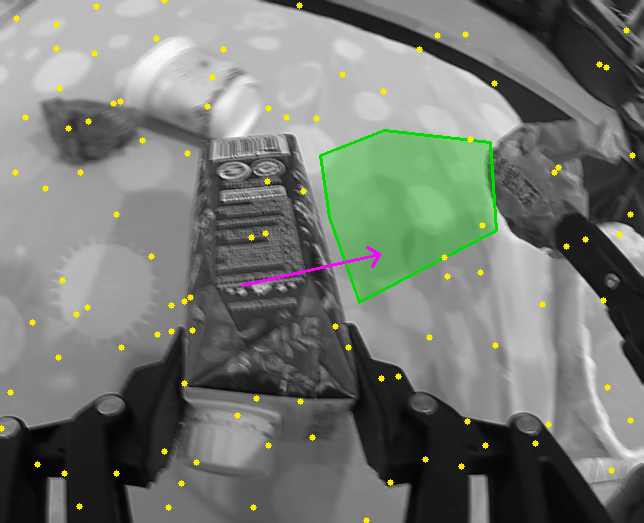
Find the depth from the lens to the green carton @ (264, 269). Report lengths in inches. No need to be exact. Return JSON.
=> {"value_in": 4}
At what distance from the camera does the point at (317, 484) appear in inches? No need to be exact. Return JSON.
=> {"value_in": 7}
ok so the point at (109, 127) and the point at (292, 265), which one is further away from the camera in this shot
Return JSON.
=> {"value": "point at (109, 127)"}
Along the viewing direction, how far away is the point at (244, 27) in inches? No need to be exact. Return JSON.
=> {"value_in": 13}
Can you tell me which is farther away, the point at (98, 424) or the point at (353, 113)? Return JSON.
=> {"value": "point at (353, 113)"}
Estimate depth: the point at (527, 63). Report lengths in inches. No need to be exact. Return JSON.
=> {"value_in": 17}
